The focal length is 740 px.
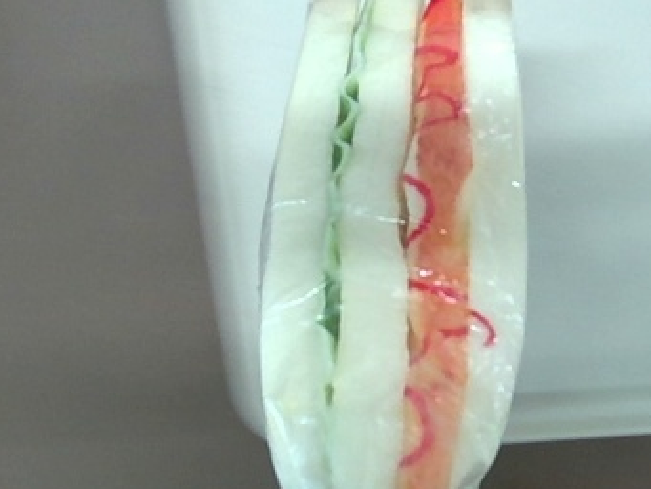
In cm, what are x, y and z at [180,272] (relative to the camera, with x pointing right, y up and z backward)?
(-5.9, -1.2, -32.4)

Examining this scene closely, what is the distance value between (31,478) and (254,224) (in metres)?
0.17

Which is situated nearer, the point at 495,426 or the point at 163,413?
the point at 495,426

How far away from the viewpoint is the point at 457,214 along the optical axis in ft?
0.40

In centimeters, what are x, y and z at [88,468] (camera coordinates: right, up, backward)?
(-10.7, -10.4, -36.1)

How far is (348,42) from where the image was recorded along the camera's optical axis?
0.474 feet

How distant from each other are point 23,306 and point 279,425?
0.812 ft

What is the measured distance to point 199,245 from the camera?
320 millimetres

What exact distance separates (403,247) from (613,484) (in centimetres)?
26.7

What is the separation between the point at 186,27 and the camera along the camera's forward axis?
0.958ft

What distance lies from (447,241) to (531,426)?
0.760ft

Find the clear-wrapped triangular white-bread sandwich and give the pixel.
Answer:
[399, 281]

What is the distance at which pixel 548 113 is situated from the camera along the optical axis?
0.28 metres

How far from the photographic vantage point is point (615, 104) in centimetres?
27.7

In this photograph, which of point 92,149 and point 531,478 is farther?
point 531,478

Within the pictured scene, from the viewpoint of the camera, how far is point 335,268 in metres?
0.12

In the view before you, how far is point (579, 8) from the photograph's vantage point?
0.27 meters

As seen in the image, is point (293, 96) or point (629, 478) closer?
point (293, 96)
